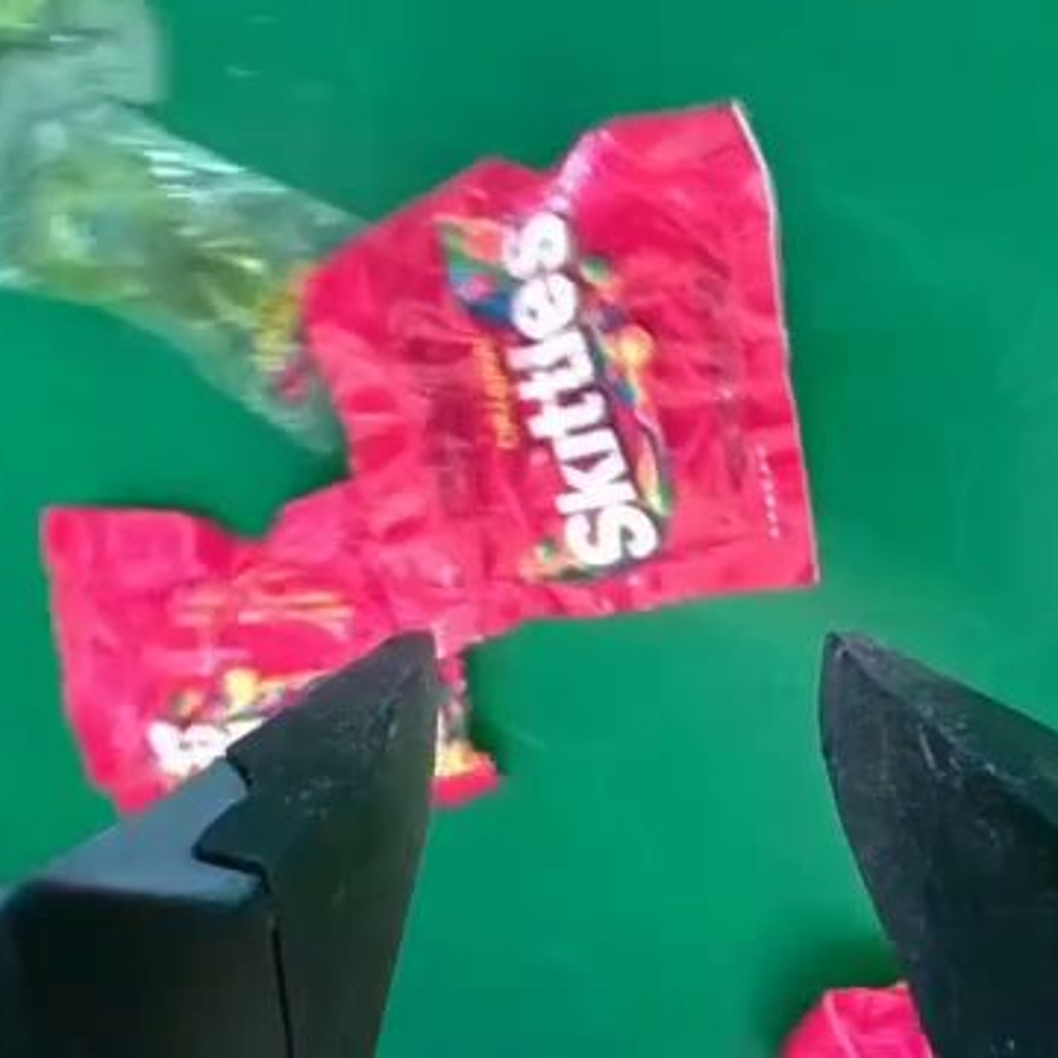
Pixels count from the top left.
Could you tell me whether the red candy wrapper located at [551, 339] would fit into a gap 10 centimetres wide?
Yes
